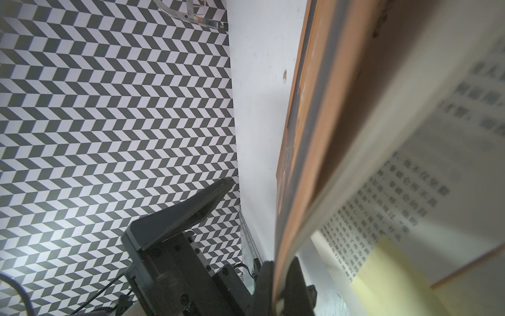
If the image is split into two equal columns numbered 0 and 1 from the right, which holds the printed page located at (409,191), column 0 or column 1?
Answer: Column 0
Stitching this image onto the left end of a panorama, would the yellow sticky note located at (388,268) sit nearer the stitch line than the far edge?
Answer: Yes
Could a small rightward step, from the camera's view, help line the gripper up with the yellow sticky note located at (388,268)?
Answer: Yes
